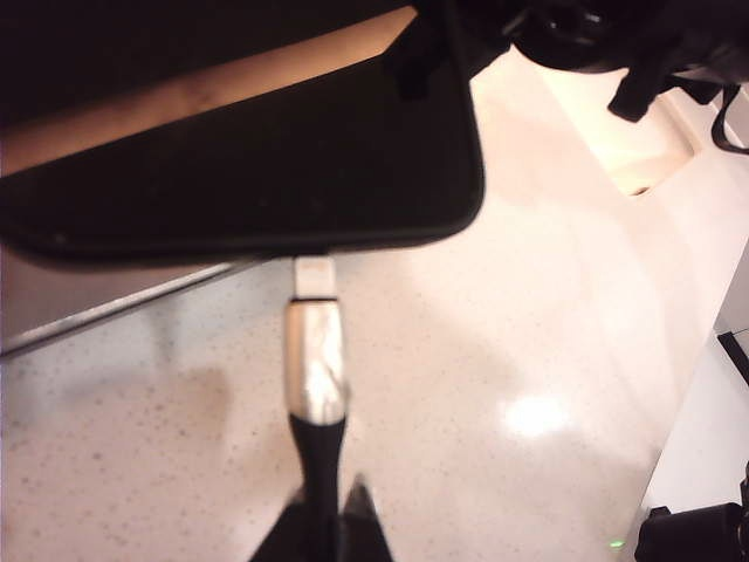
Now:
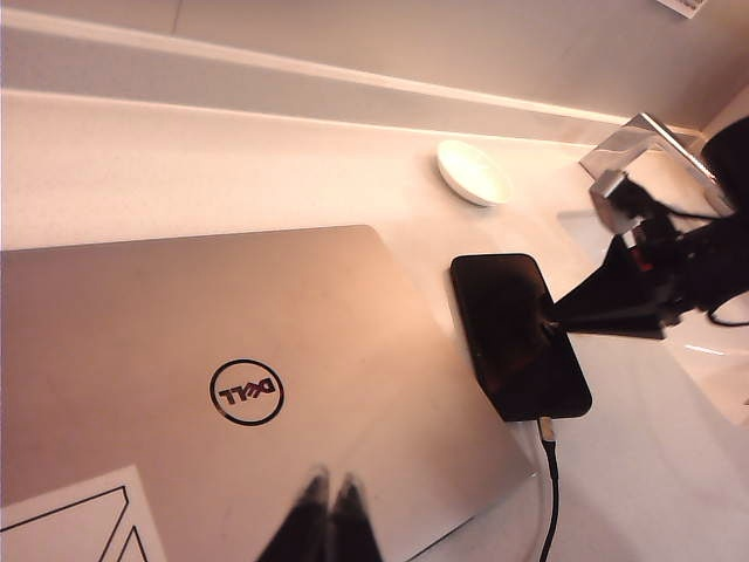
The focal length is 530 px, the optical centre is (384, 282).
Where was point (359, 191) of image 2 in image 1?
out of view
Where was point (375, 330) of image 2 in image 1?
out of view
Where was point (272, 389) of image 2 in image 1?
out of view
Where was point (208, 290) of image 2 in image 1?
out of view
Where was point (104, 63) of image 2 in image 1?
out of view
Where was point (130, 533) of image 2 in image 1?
out of view
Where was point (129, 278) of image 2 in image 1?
out of view
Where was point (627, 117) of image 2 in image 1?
out of view
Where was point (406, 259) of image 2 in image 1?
out of view
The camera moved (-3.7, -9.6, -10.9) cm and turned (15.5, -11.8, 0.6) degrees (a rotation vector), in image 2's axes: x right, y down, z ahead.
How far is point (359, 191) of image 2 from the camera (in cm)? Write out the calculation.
In image 1: out of view, so can't triangulate
Depth by eye ≈ 50.1 cm
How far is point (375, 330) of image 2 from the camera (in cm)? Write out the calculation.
In image 1: out of view, so can't triangulate
Depth by eye ≈ 36.4 cm
